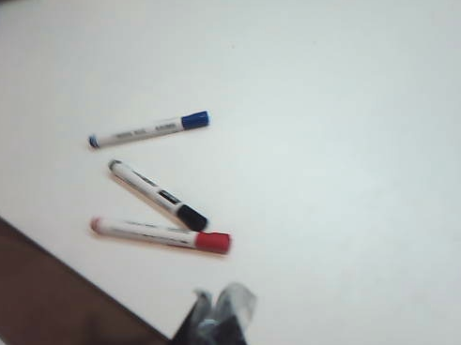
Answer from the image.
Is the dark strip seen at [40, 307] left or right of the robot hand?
Left
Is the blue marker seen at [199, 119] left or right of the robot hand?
Left
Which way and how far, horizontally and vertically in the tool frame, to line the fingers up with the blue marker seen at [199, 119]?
Left: 66 mm and down: 173 mm
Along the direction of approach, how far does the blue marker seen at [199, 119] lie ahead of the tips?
376 mm
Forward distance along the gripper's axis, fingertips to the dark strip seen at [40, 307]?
188 mm
